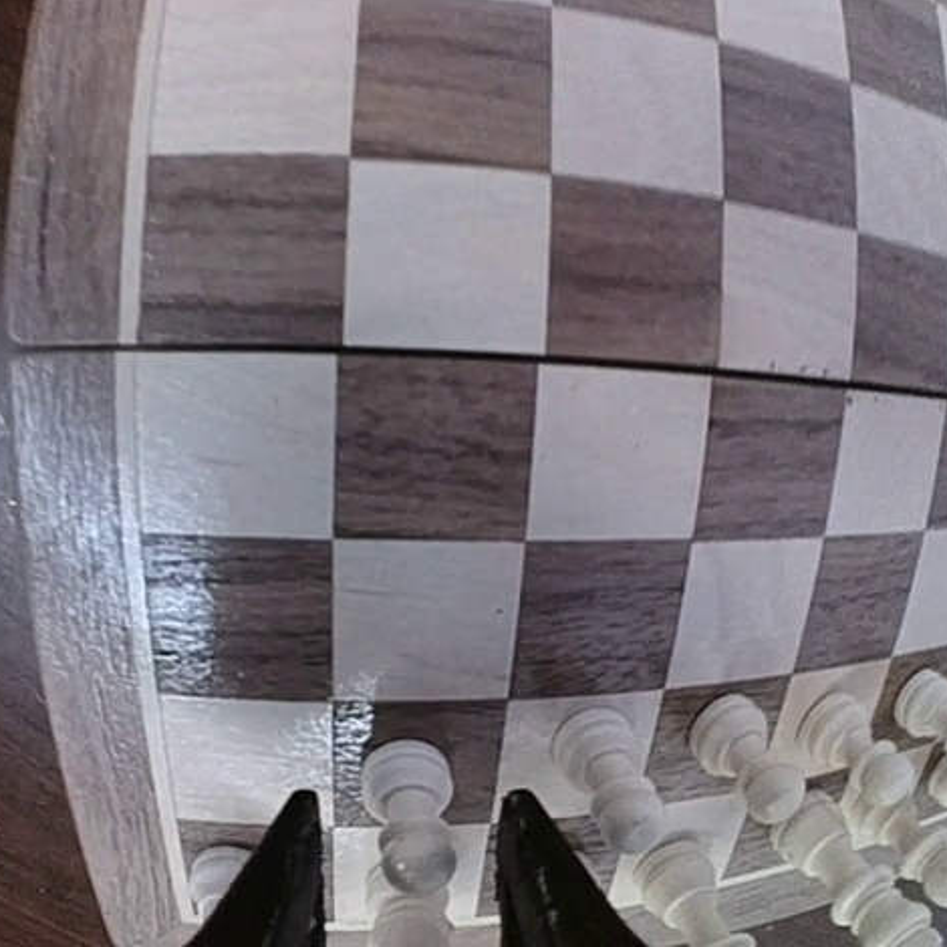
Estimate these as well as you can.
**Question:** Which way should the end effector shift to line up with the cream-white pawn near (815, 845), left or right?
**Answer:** Right, that's it.

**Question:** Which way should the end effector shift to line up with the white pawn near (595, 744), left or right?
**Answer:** Right, that's it.

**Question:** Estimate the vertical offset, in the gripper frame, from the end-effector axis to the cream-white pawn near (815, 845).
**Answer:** Move 38 mm down.

